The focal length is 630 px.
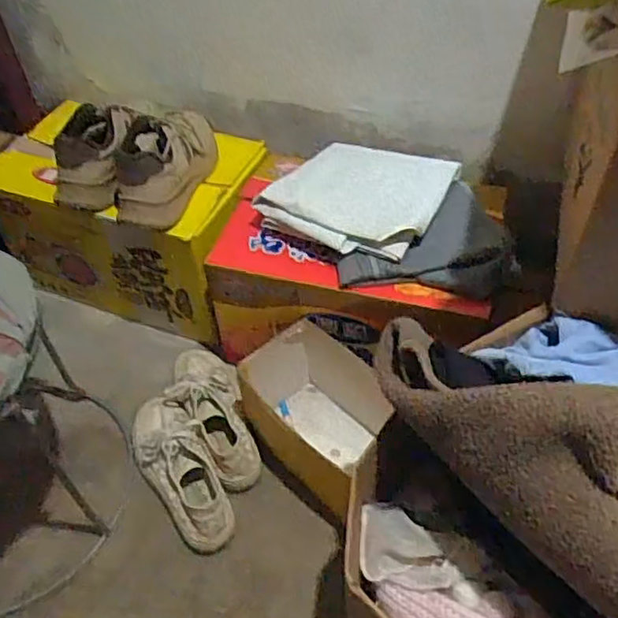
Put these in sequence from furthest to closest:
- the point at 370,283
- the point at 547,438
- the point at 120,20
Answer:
1. the point at 120,20
2. the point at 370,283
3. the point at 547,438

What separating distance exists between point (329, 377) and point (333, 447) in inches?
4.21

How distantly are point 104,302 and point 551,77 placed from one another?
2.550ft

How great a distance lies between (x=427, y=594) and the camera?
1.796ft

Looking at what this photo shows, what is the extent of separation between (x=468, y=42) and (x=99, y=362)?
75.2 centimetres

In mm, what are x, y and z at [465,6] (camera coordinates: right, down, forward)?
(208, -402, 836)

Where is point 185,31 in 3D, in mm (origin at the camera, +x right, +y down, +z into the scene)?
(-188, -423, 958)

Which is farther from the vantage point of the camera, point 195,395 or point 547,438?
point 195,395

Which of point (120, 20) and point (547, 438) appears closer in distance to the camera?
point (547, 438)

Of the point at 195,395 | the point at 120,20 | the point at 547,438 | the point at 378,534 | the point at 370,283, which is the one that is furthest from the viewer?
the point at 120,20

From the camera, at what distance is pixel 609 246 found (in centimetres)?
60.0

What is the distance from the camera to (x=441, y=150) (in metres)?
1.03

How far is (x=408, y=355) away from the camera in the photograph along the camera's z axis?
530 mm

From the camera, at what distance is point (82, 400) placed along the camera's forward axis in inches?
39.07

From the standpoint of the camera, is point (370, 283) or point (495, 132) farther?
point (495, 132)

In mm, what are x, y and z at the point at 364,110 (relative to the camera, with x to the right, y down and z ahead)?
(89, -318, 1010)

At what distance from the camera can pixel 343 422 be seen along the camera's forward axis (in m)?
0.93

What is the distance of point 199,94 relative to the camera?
1088 mm

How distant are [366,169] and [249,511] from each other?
50.5cm

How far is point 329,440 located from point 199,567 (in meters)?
0.25

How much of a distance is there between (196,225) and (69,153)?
20.4cm

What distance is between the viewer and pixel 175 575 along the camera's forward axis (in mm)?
788

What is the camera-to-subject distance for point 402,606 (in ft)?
1.80
